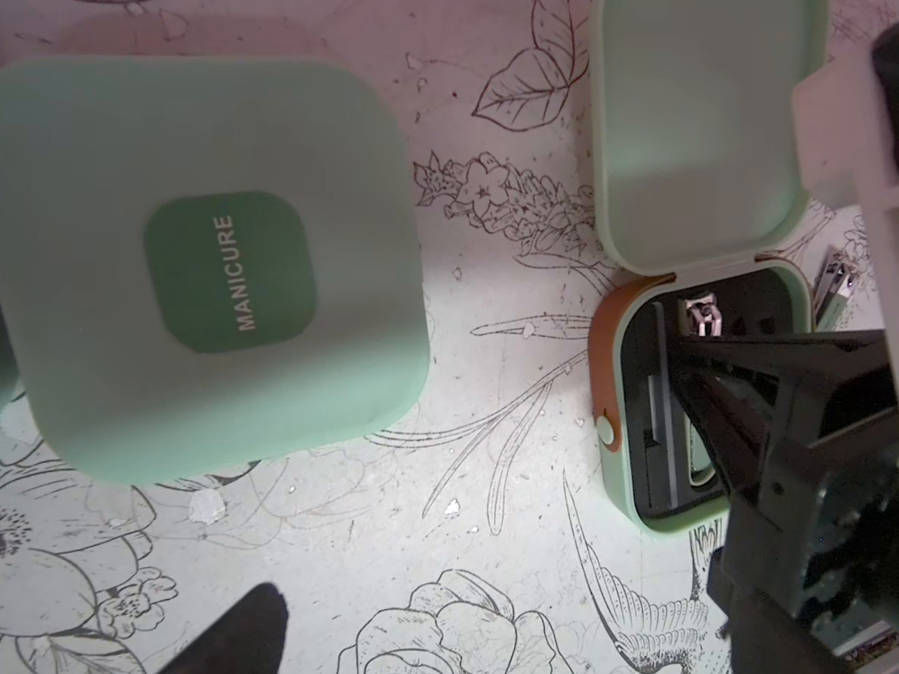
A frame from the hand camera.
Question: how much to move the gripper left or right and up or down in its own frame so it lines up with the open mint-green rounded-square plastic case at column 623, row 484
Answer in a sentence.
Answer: The in-plane displacement from the gripper axis to the open mint-green rounded-square plastic case at column 623, row 484 amounts to 0.049 meters to the right and 0.061 meters down.

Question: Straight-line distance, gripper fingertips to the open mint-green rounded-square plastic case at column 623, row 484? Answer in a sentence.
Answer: Measured from the fingertips, the open mint-green rounded-square plastic case at column 623, row 484 is 0.128 meters away.

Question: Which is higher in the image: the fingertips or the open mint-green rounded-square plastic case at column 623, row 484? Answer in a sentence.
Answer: In the image, the open mint-green rounded-square plastic case at column 623, row 484 appears higher than the fingertips.

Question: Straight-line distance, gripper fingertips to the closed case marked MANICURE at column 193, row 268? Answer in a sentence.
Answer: Measured from the fingertips, the closed case marked MANICURE at column 193, row 268 is 0.118 meters away.

